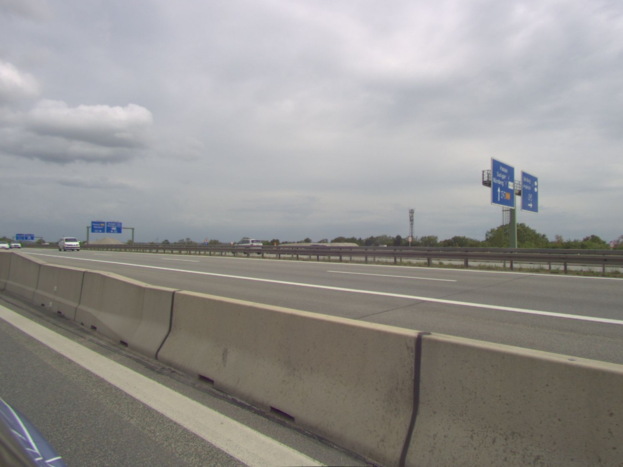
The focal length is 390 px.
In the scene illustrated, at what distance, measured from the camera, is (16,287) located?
11156mm

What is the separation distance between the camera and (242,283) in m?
13.2

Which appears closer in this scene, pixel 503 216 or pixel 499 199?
pixel 499 199

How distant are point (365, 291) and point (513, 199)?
3440 centimetres

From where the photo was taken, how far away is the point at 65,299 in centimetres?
833

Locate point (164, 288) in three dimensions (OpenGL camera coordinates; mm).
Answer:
(-4487, -1645, -12103)

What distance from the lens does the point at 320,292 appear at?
10685 mm

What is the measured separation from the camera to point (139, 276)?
16544mm

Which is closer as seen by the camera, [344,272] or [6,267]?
[6,267]

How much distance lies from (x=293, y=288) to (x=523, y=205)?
124 feet

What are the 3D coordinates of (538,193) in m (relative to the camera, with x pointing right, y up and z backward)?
(26.48, 4.46, -44.13)

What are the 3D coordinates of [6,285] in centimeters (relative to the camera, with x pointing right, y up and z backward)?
(-910, -153, -1208)

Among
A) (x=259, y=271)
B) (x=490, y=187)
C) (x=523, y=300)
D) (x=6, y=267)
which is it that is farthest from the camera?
(x=490, y=187)

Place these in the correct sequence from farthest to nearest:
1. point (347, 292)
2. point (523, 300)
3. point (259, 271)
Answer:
1. point (259, 271)
2. point (347, 292)
3. point (523, 300)

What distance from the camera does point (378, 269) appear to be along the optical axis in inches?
690

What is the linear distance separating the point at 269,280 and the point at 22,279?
702 centimetres

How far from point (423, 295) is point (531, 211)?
39787mm

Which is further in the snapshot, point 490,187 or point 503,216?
point 503,216

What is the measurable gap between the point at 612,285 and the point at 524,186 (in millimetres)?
34383

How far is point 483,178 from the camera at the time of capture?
35.5m

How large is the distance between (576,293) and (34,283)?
1358 centimetres

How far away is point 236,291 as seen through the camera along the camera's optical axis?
36.7ft

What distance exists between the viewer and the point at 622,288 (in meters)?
10.1
